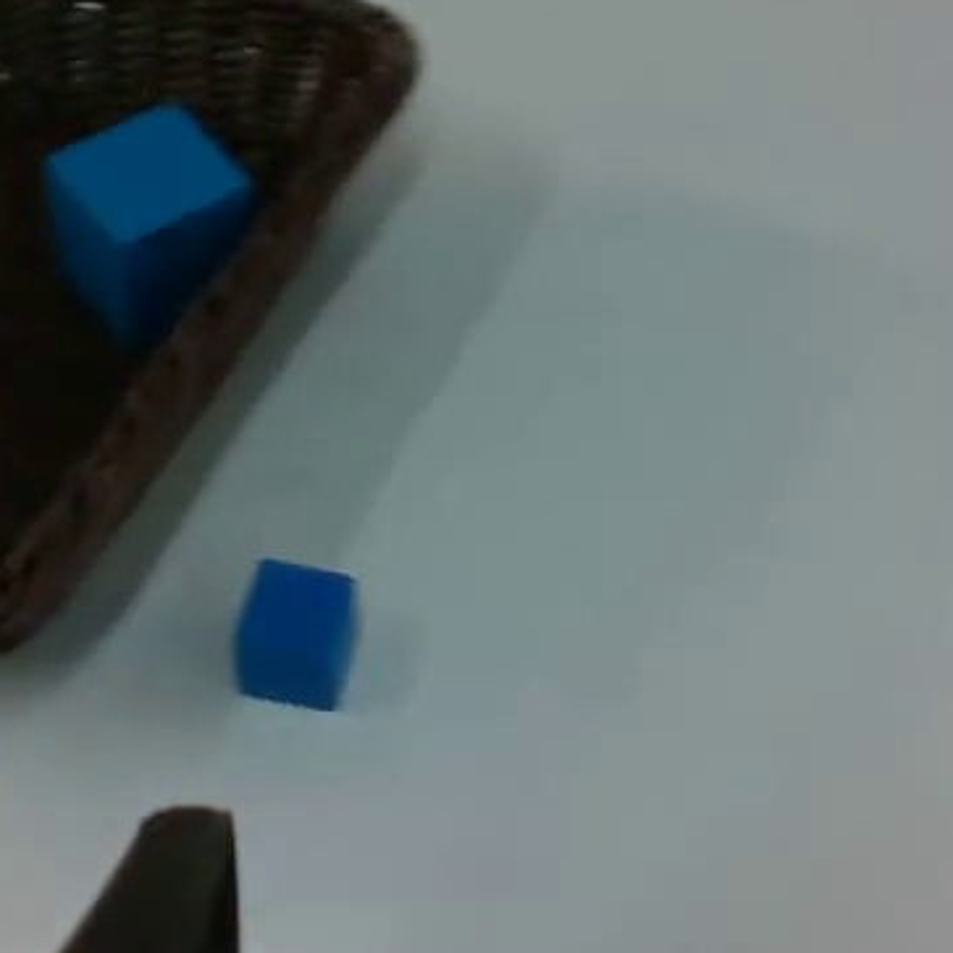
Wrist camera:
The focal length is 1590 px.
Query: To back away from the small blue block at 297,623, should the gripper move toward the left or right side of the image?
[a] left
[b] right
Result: [b]
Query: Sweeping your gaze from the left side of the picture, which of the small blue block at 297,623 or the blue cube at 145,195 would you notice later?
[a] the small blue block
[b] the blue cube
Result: [a]
